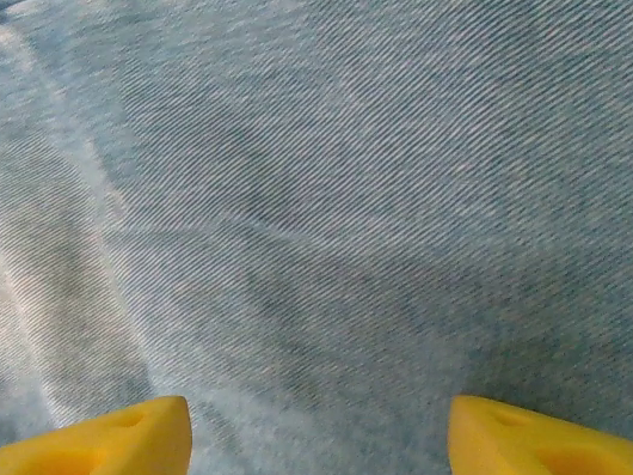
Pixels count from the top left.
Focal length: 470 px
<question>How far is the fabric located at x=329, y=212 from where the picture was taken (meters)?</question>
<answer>0.113</answer>
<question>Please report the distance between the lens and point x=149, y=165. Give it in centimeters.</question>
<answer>13.7</answer>
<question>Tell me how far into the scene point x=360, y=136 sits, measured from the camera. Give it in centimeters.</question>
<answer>10.6</answer>
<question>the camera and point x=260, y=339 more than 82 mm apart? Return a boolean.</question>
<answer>true</answer>
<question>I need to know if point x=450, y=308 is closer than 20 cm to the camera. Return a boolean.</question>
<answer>true</answer>
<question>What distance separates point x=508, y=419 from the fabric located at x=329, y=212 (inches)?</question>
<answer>2.3</answer>
